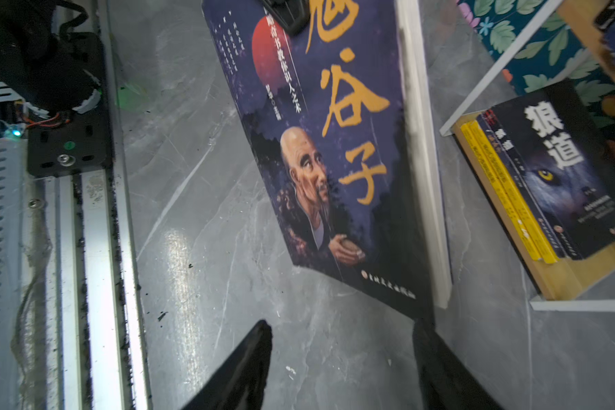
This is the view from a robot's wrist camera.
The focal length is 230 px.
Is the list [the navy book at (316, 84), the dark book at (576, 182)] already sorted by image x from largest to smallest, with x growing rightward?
no
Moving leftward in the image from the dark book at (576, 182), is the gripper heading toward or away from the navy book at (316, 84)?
toward
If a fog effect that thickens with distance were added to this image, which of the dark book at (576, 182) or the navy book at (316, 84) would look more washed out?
the dark book
